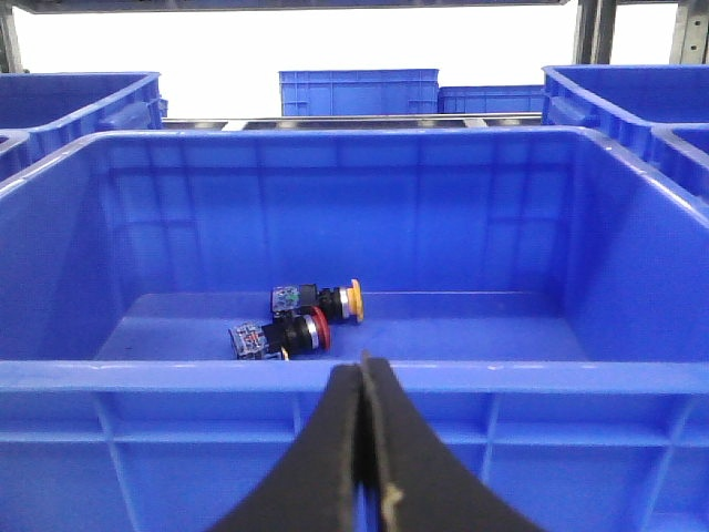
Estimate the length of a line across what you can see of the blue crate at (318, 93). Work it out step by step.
Physical size ≈ 42.4 cm
Edges: (282, 93), (437, 91)
Apparent size = √((437 − 282)² + (93 − 91)²) = 155 px
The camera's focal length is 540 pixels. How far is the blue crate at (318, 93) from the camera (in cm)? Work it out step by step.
Distance from the camera = focal length × physical size / apparent size = 540 × 42.4 / 155 = 147.7 cm
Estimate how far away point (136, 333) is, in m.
0.483
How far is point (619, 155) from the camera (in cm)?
39.4
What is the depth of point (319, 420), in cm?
8.8
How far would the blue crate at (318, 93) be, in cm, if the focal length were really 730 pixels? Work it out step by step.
Distance from the camera = focal length × physical size / apparent size = 730 × 42.4 / 155 = 199.7 cm
